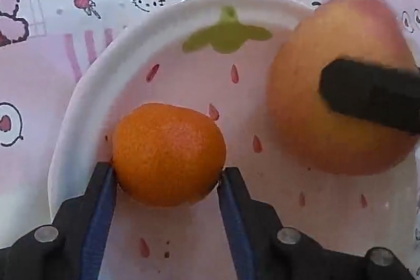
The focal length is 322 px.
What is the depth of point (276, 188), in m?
0.154
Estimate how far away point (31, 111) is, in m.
0.124
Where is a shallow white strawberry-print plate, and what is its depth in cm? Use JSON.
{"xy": [81, 124], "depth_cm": 12.1}
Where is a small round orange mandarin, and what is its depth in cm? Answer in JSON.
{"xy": [168, 155], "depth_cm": 10.7}
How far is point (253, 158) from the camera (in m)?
0.156
